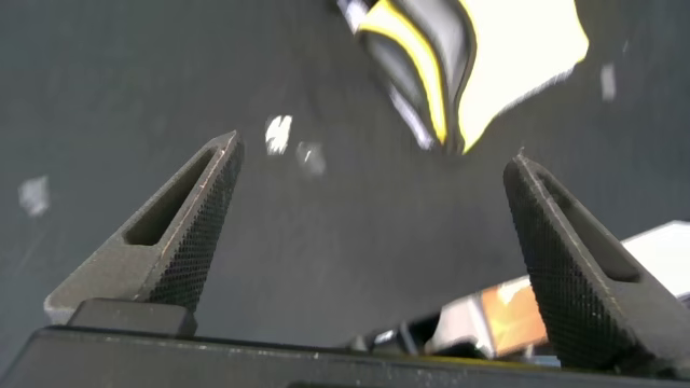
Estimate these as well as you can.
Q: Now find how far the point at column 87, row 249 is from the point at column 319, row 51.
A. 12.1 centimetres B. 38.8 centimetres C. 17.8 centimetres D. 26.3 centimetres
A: D.
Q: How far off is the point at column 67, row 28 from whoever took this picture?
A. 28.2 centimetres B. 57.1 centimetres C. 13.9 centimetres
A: A.
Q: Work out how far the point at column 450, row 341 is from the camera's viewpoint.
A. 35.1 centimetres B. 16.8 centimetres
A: A.
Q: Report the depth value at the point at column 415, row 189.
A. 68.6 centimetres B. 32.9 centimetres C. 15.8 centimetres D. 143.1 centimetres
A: B.
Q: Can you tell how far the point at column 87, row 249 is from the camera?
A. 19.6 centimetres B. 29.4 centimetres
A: B.
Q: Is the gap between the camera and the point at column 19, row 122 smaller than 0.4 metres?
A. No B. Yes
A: B.
